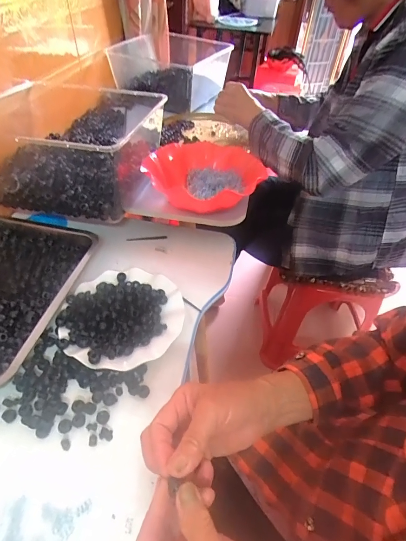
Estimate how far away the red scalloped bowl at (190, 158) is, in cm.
62.7
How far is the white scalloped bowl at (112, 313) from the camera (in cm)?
49.8
